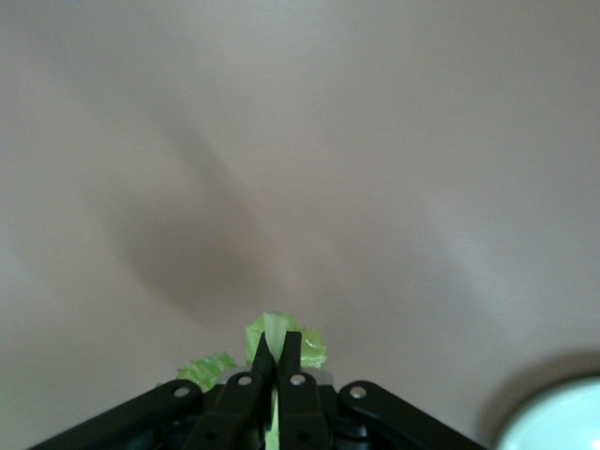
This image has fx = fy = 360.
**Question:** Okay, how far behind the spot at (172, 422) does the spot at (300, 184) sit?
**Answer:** Roughly 192mm.

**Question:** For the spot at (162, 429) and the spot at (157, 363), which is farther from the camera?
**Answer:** The spot at (157, 363), it's more distant.

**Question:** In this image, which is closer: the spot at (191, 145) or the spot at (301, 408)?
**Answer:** The spot at (301, 408) is closer.

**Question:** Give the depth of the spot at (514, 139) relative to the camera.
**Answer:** The depth is 277mm.

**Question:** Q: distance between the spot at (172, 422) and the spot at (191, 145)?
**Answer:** 228mm or so.

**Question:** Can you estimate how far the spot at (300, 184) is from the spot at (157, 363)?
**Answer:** Somewhere around 230mm.

